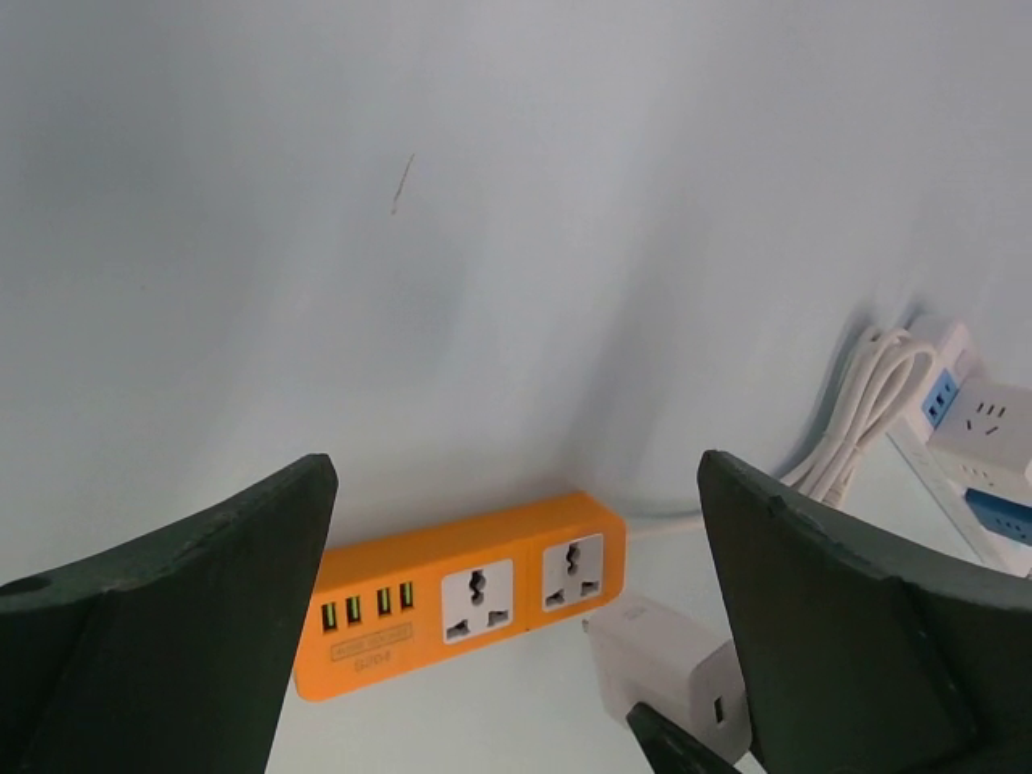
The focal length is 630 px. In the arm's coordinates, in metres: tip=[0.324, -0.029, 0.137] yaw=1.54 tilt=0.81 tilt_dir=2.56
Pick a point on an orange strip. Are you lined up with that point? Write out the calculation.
Orange strip: at (460, 605)
Going straight down, the gripper lands at: (368, 369)
Gap right in the image ≈ 0.026 m
Gap up in the image ≈ -0.102 m
Image right, in the arm's axes = (cos(yaw), sin(yaw)) = (cos(1.54), sin(1.54)) = (0.031, 1.000)
Image up, in the arm's axes = (-sin(yaw), cos(yaw)) = (-1.000, 0.031)
Move = gap right × image right + gap up × image up = 0.026 × (0.031, 1.000) + (-0.102) × (-1.000, 0.031) = (0.103, 0.023) m
Goal = tip + move = (0.324, -0.029) + (0.103, 0.023) = (0.427, -0.006) m
Distance to move = √(0.103² + 0.023²) = 0.106 m
Lined up (within 0.02 m)? 0.106 ≥ 0.02, so no
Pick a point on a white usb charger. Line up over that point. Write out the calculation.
White usb charger: at (669, 668)
Going straight down, the gripper lands at: (368, 369)
Gap right in the image ≈ 0.080 m
Gap up in the image ≈ -0.109 m
Image right, in the arm's axes = (cos(yaw), sin(yaw)) = (cos(1.54), sin(1.54)) = (0.031, 1.000)
Image up, in the arm's axes = (-sin(yaw), cos(yaw)) = (-1.000, 0.031)
Move = gap right × image right + gap up × image up = 0.080 × (0.031, 1.000) + (-0.109) × (-1.000, 0.031) = (0.111, 0.077) m
Goal = tip + move = (0.324, -0.029) + (0.111, 0.077) = (0.435, 0.048) m
Distance to move = √(0.111² + 0.077²) = 0.135 m
Already lined up (within 0.02 m)? 0.135 ≥ 0.02, so no
